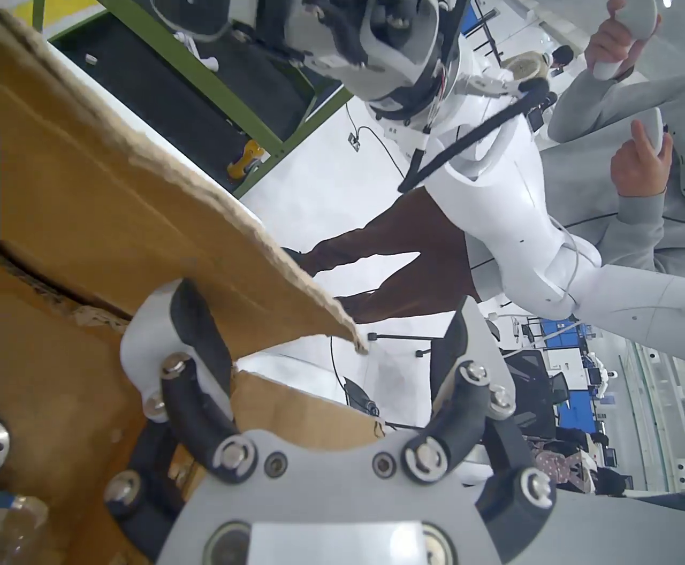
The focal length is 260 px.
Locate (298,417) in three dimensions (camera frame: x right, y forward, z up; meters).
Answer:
(-0.024, 0.172, -0.090)

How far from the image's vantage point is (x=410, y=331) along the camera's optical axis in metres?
1.904

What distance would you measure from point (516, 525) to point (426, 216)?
713 millimetres

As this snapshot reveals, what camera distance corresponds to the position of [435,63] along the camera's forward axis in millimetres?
150

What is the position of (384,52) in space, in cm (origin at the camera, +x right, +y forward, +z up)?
(2.4, 11.6, 11.1)

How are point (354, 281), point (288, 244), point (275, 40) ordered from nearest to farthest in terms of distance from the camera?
point (275, 40)
point (288, 244)
point (354, 281)

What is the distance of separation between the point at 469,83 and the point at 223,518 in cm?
24.8

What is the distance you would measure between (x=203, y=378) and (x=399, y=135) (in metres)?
0.208

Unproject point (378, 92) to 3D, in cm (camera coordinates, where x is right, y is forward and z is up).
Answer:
(2.7, 15.3, 11.9)

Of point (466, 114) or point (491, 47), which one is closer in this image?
point (466, 114)

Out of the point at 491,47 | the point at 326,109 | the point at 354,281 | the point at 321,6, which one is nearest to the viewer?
the point at 321,6

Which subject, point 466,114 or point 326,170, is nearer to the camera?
point 466,114

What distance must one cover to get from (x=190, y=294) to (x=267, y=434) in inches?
2.63

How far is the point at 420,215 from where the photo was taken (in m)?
0.706

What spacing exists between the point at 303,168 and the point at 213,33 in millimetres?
1505

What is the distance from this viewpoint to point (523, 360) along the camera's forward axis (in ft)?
4.675

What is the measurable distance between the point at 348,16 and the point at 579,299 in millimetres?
447

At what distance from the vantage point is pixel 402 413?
167.4cm

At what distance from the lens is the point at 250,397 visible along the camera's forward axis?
6.68 inches

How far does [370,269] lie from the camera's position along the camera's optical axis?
173.3 centimetres

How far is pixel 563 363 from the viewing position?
13.827 feet

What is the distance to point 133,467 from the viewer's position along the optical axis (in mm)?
63

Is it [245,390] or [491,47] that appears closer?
[245,390]
